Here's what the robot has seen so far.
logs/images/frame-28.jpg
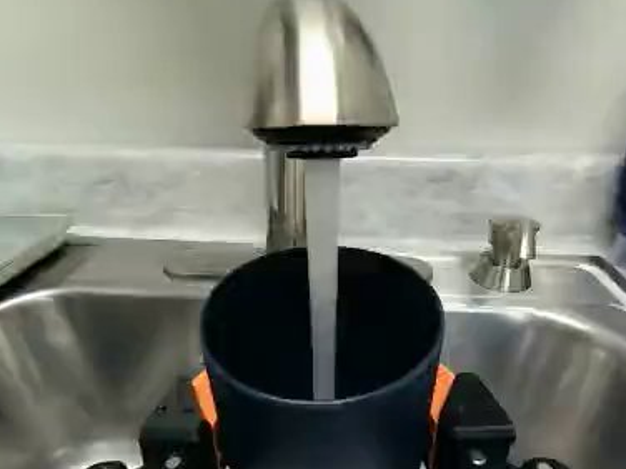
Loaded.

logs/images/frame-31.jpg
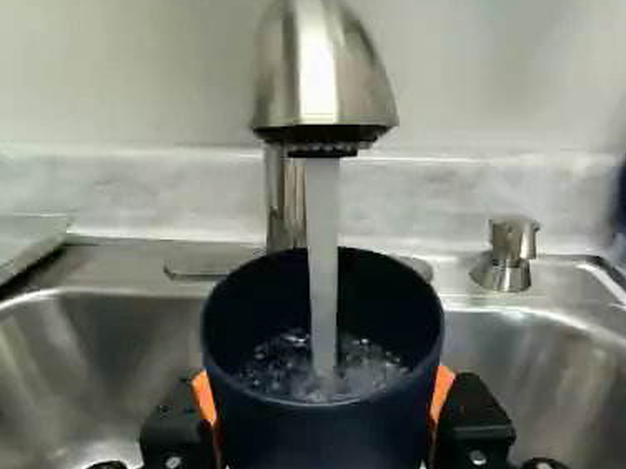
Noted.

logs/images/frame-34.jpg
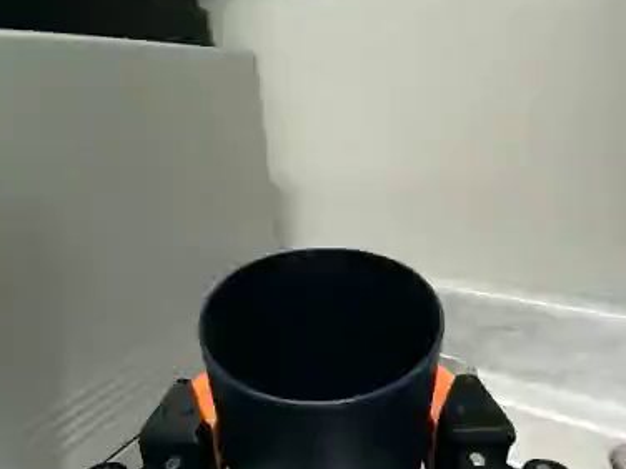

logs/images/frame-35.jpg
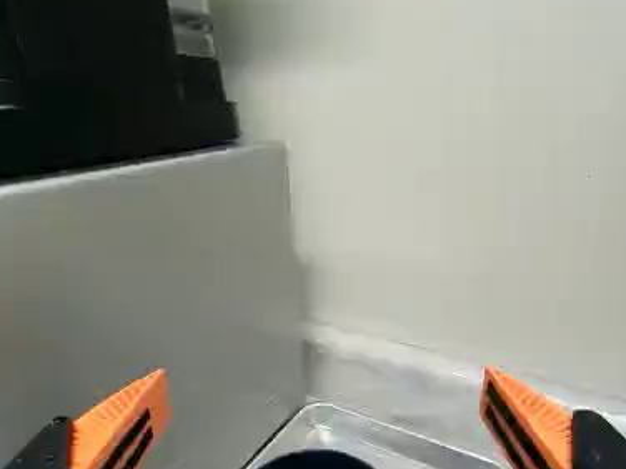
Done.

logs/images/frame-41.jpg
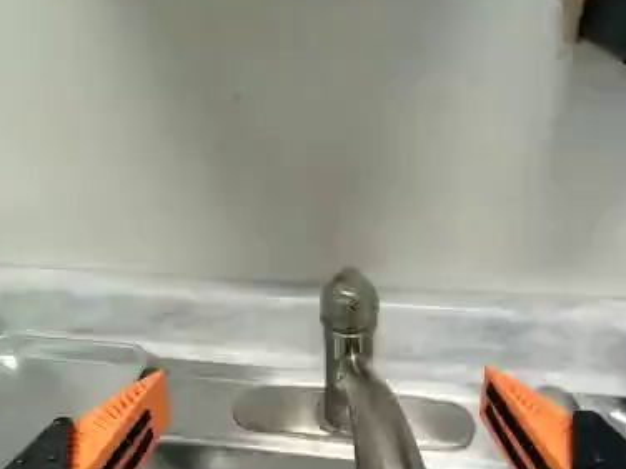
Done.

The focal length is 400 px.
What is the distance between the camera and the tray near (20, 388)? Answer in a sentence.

The distance between the lens and the tray near (20, 388) is 47.8cm.

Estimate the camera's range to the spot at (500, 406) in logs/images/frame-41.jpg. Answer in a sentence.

Measured from the camera, the spot at (500, 406) in logs/images/frame-41.jpg is 15.2cm away.

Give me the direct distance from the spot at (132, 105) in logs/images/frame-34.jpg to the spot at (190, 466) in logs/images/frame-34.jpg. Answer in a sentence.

Taking depth into account, the spot at (132, 105) in logs/images/frame-34.jpg and the spot at (190, 466) in logs/images/frame-34.jpg are 26.3cm apart.

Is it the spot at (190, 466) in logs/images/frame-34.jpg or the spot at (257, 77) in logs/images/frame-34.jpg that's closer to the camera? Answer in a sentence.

For the spot at (190, 466) in logs/images/frame-34.jpg versus the spot at (257, 77) in logs/images/frame-34.jpg, closer to the camera is the spot at (190, 466) in logs/images/frame-34.jpg.

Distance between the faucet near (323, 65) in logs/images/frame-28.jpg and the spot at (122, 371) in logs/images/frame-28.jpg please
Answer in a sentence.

A string stretched from the faucet near (323, 65) in logs/images/frame-28.jpg to the spot at (122, 371) in logs/images/frame-28.jpg would measure 38.1cm.

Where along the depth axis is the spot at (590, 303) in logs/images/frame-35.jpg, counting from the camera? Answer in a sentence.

The camera sees the spot at (590, 303) in logs/images/frame-35.jpg at a depth of 33.4cm.

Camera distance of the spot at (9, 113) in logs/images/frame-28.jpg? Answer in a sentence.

The distance from the camera to the spot at (9, 113) in logs/images/frame-28.jpg is 47.7cm.

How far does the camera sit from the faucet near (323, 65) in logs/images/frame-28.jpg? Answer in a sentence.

From where the picture was taken, the faucet near (323, 65) in logs/images/frame-28.jpg is about 12.6cm away.

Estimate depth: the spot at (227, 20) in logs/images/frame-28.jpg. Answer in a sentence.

From where the picture was taken, the spot at (227, 20) in logs/images/frame-28.jpg is about 41.5cm away.

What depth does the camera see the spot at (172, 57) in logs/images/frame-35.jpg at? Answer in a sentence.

The spot at (172, 57) in logs/images/frame-35.jpg lies at roughly 31.0cm from the camera.

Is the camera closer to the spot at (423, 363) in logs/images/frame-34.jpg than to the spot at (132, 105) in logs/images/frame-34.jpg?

yes

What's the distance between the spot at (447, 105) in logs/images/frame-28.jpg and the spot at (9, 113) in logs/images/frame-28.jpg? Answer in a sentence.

Measured point to point, the spot at (447, 105) in logs/images/frame-28.jpg and the spot at (9, 113) in logs/images/frame-28.jpg are 48.3cm apart.

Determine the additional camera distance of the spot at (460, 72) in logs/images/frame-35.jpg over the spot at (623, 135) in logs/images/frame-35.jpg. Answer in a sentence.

How much farther the spot at (460, 72) in logs/images/frame-35.jpg is than the spot at (623, 135) in logs/images/frame-35.jpg from the camera: 4.9cm.

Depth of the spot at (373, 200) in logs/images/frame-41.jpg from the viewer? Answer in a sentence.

The z-distance from the camera to the spot at (373, 200) in logs/images/frame-41.jpg is 38.3cm.

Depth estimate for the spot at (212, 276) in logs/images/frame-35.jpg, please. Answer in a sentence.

The range from the camera to the spot at (212, 276) in logs/images/frame-35.jpg is 31.4cm.

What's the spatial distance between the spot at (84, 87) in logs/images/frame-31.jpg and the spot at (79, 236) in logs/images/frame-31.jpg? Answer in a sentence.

Between the spot at (84, 87) in logs/images/frame-31.jpg and the spot at (79, 236) in logs/images/frame-31.jpg, the distance is 16.3cm.

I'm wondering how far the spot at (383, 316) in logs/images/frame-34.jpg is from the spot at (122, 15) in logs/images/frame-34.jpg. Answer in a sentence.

The Euclidean distance from the spot at (122, 15) in logs/images/frame-34.jpg to the spot at (383, 316) in logs/images/frame-34.jpg measures 30.9cm.

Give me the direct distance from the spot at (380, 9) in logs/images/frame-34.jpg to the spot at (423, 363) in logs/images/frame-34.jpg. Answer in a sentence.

From the spot at (380, 9) in logs/images/frame-34.jpg to the spot at (423, 363) in logs/images/frame-34.jpg it is 39.6cm.

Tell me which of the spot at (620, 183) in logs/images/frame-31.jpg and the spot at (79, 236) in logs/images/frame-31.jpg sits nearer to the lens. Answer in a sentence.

Looking at the spot at (620, 183) in logs/images/frame-31.jpg and the spot at (79, 236) in logs/images/frame-31.jpg, what sits nearer the lens is the spot at (620, 183) in logs/images/frame-31.jpg.

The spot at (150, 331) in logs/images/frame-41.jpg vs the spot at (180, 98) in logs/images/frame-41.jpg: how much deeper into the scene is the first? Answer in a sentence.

The depth of the spot at (150, 331) in logs/images/frame-41.jpg exceeds that of the spot at (180, 98) in logs/images/frame-41.jpg by 14.9cm.

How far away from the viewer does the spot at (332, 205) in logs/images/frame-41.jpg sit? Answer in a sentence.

Along the camera's viewing axis, the spot at (332, 205) in logs/images/frame-41.jpg is 39.3cm out.

